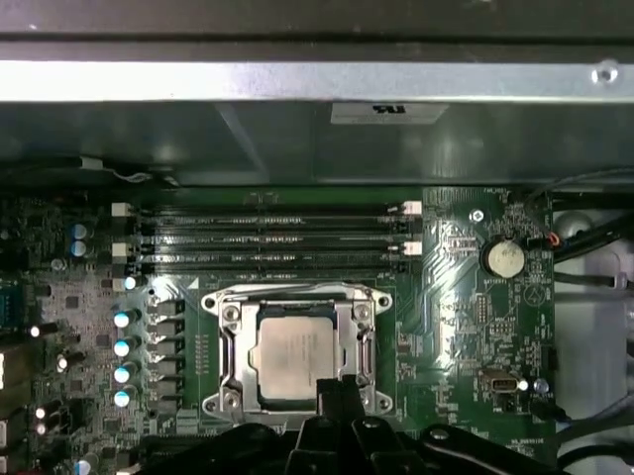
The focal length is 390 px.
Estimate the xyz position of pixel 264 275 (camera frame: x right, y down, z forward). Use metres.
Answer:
(-0.027, 0.018, 0.213)

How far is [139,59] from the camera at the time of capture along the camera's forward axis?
2.55 inches

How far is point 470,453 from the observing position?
3.94 inches

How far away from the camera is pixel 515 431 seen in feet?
0.708

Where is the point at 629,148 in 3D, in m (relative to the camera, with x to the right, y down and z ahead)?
(0.115, -0.034, 0.142)

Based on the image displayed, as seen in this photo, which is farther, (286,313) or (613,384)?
(613,384)

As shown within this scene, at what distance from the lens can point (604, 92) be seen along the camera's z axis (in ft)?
0.220

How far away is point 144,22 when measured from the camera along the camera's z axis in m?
0.064

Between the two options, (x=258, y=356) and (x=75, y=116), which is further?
(x=258, y=356)

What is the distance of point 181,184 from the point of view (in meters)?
0.213

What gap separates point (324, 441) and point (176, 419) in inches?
5.64

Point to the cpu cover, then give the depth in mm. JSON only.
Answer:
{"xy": [240, 356], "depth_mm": 207}

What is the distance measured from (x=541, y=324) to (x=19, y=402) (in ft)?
0.924

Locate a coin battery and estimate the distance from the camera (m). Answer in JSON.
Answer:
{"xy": [504, 260], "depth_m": 0.211}

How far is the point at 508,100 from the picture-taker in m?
0.067

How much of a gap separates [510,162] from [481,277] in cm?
7.7

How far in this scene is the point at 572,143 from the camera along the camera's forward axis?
13.5 cm

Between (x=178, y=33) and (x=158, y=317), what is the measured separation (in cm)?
17.6

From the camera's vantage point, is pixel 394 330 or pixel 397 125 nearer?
pixel 397 125
